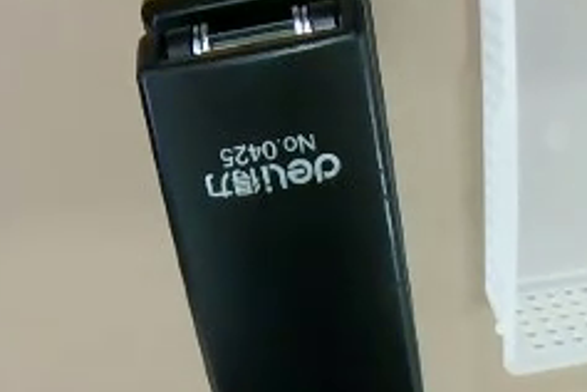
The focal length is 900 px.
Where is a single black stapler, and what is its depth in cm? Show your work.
Position in the image: (288, 363)
Opposite edges: (203, 358), (414, 327)
Span in the image = sqrt((414 - 203)^2 + (358 - 327)^2) = 213 px
Real span: about 2.7 cm
Depth = focal length * real span / span in the image = 900 * 2.7 / 213 = 11.4 cm
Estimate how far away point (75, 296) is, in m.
0.497
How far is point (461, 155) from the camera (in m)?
0.493
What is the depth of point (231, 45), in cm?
10.0
